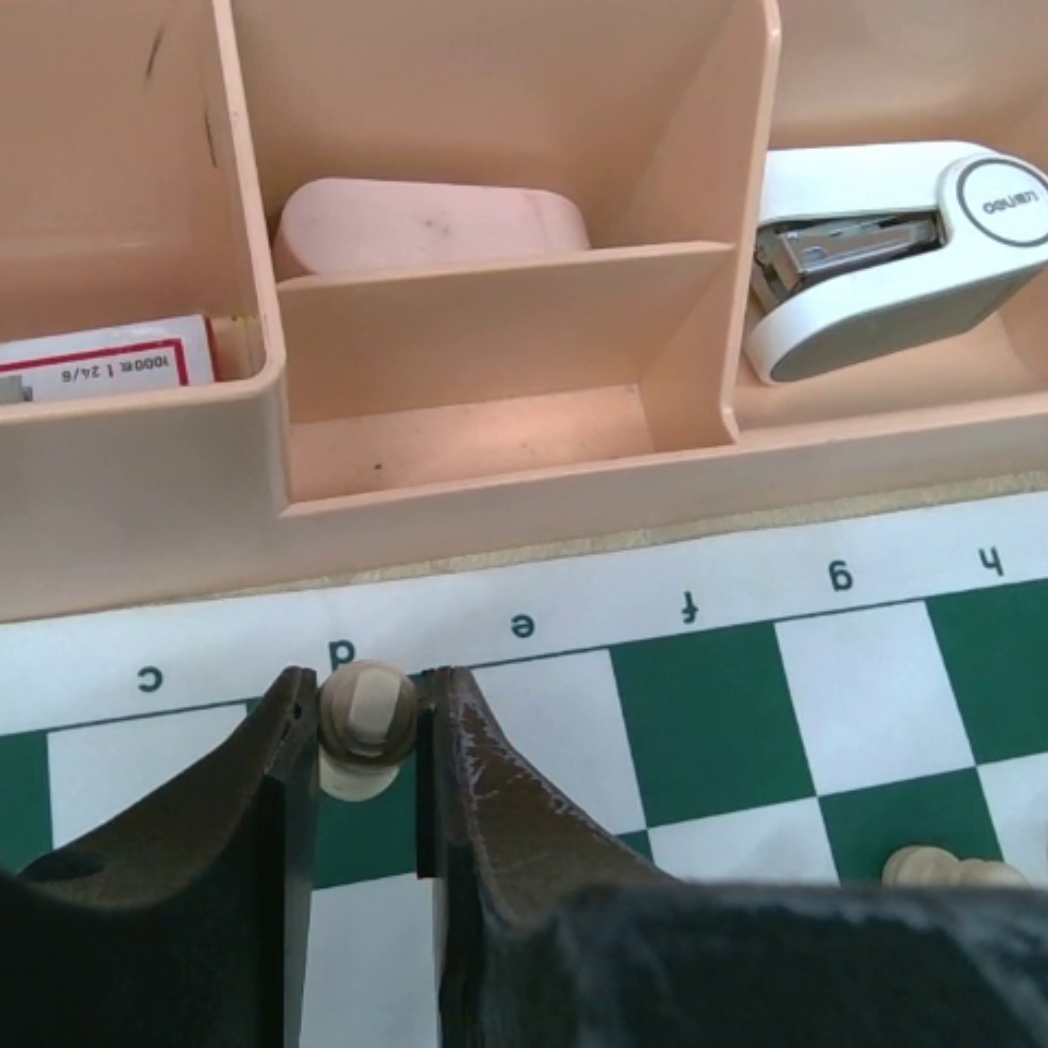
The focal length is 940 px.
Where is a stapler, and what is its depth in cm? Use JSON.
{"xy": [913, 228], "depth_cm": 17.8}
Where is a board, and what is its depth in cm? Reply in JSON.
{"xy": [804, 697], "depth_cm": 19.6}
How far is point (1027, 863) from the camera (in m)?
0.190
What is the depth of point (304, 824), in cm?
8.5
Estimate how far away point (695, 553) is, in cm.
20.3
